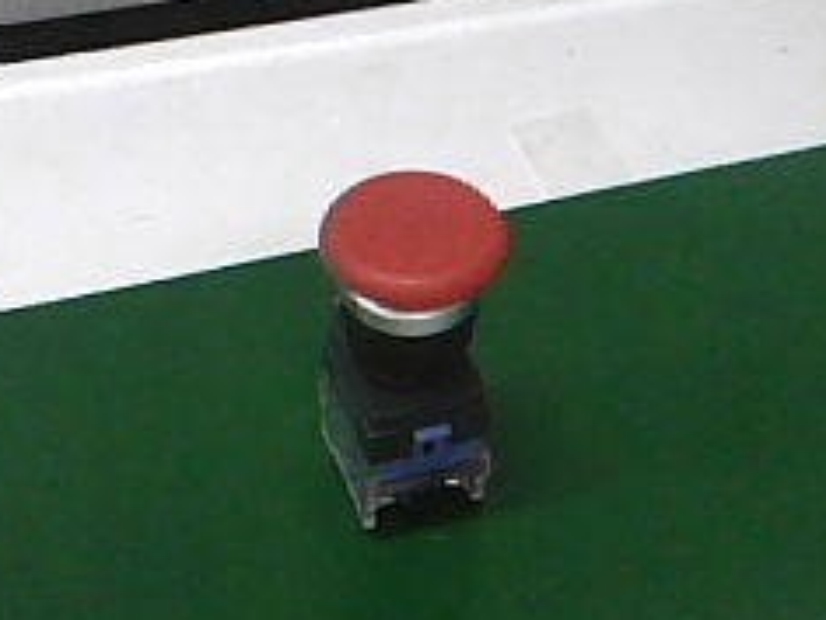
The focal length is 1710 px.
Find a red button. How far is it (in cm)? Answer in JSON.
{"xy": [414, 239], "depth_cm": 32.6}
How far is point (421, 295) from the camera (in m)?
0.32
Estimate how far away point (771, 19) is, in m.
0.61
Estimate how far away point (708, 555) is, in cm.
37.9
